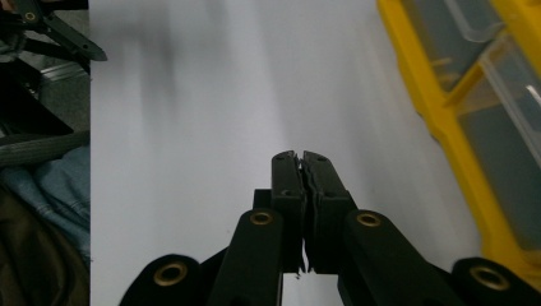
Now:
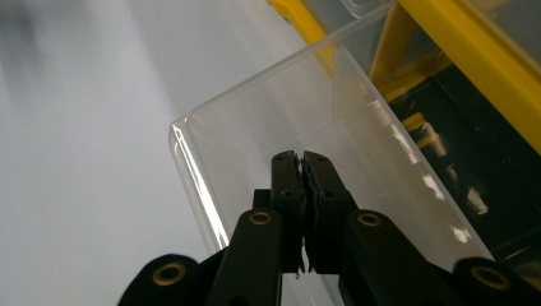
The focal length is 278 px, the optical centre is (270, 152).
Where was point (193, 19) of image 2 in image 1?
[335, 105]
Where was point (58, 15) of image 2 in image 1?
[200, 55]
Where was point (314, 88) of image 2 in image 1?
[451, 226]
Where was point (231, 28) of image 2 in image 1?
[374, 129]
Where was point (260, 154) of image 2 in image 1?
hidden
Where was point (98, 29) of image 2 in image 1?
[238, 83]
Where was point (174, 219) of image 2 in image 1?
out of view
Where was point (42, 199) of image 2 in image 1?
[157, 241]
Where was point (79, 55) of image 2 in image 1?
[215, 104]
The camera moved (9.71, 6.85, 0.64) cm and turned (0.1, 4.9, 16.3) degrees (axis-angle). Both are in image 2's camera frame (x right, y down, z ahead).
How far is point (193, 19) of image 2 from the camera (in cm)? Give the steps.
In image 1: (335, 105)
Lens distortion: small
Without the rotation = (335, 105) rotated by (-0.1, -4.9, -16.3) degrees = (295, 93)
Shift in x = 295 − 193 = 102 px
Pixels from centre = 295 − 270 = 25 px
Depth = (focal length × move right − pixels from centre × move ahead) ÷ shift = (278 × 9.71 − 25 × 0.64) ÷ 102 = (2699.38 − 16) ÷ 102 = 2683.38 ÷ 102 = 26.3 cm
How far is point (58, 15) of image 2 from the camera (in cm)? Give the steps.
In image 1: (200, 55)
Lens distortion: small
Without the rotation = (200, 55) rotated by (-0.1, -4.9, -16.3) degrees = (149, 80)
Shift in x = 149 − 58 = 91 px
Pixels from centre = 149 − 270 = -121 px
Depth = (focal length × move right − pixels from centre × move ahead) ÷ shift = (278 × 9.71 − (-121) × 0.64) ÷ 91 = (2699.38 − (-77.44)) ÷ 91 = 2776.82 ÷ 91 = 30.5 cm
